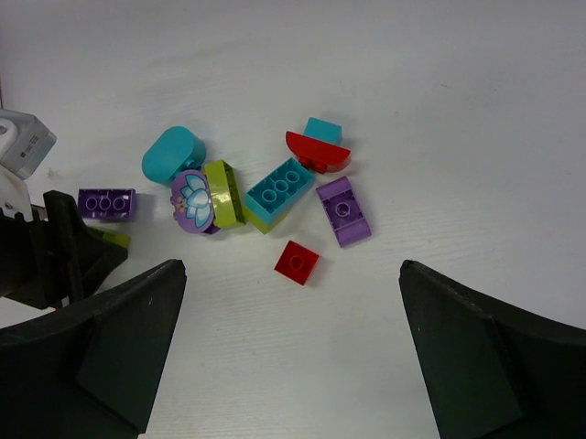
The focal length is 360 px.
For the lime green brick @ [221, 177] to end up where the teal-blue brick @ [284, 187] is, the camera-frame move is 6.0 cm to the right, 0.9 cm down and 0.6 cm back.
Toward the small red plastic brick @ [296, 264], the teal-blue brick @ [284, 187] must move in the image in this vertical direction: down.
